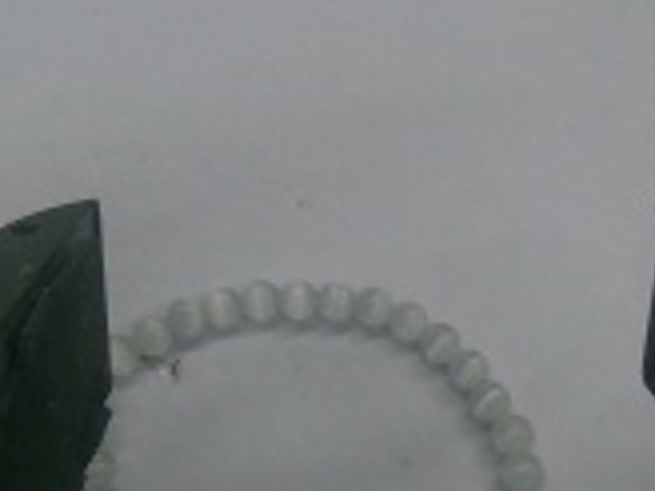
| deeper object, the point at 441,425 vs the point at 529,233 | point at 529,233 |
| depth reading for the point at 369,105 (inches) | 6.5 |
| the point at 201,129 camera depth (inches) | 6.2 |
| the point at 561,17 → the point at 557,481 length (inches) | 4.1 |
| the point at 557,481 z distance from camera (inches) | 5.1 |
